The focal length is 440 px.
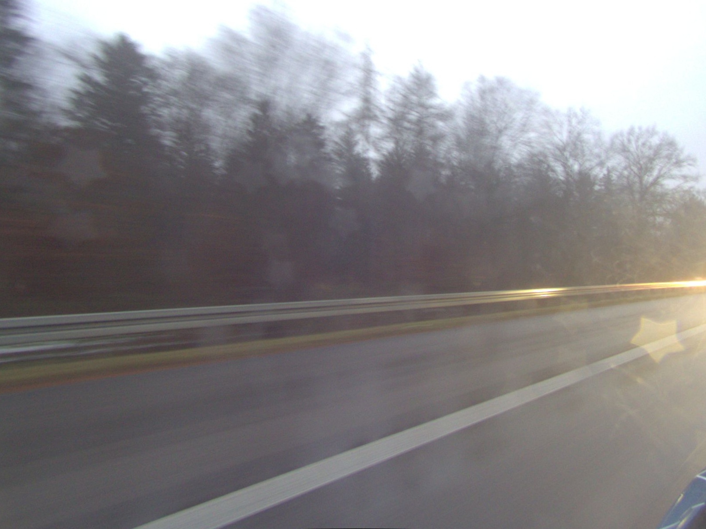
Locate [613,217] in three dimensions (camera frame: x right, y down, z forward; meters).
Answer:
(40.01, -6.99, 66.50)

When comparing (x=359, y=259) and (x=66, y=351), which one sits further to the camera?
(x=359, y=259)

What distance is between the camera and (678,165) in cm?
6156

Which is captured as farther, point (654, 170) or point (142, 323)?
point (654, 170)

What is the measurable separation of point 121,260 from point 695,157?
2901 inches

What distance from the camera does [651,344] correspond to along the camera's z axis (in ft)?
27.4

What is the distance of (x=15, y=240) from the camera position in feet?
28.5

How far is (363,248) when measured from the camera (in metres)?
50.2

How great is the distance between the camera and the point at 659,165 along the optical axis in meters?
65.2

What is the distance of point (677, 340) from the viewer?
8869 mm

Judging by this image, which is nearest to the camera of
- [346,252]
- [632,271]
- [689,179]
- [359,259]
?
[632,271]

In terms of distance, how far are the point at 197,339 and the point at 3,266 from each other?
4331mm

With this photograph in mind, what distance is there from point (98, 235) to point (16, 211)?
1758 millimetres

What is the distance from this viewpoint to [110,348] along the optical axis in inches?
442

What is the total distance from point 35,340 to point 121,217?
19.2 feet

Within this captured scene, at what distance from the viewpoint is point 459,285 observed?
17.8m

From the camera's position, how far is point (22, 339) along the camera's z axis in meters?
5.43

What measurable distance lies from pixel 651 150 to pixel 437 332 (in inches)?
2505

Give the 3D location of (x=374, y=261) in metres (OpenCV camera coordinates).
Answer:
(1.81, -0.23, 35.87)

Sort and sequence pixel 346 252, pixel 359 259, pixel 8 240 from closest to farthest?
1. pixel 8 240
2. pixel 346 252
3. pixel 359 259

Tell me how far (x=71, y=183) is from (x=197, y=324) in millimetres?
5028

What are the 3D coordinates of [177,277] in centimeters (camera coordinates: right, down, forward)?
(-478, 34, 1201)

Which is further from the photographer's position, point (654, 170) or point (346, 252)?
point (654, 170)
